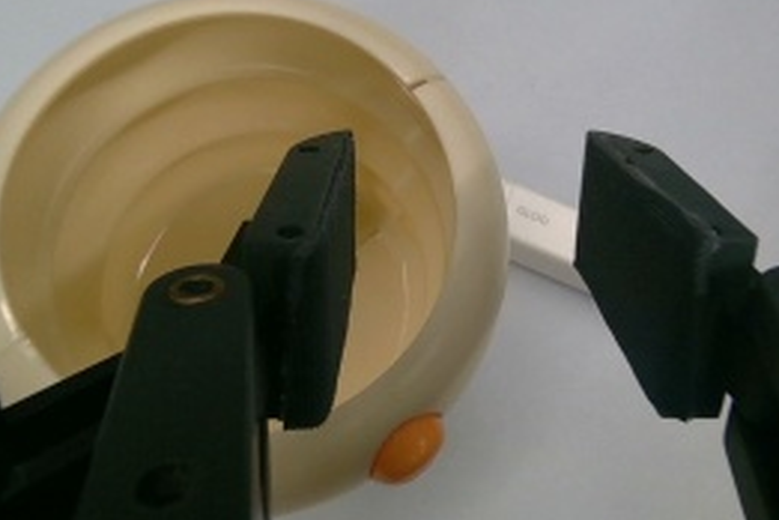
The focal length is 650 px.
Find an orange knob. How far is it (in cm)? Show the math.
Pixel: (410, 446)
Opposite edges: (378, 479), (440, 418)
Apparent size = sqrt((440 - 378)^2 + (479 - 418)^2) = 87 px
Actual size ≈ 1.4 cm
Distance = focal length * actual size / apparent size = 650 * 1.4 / 87 = 10.5 cm
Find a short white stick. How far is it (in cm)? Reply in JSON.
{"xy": [538, 240], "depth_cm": 20.1}
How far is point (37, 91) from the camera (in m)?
0.117
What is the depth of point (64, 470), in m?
0.062
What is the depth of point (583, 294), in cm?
21.8
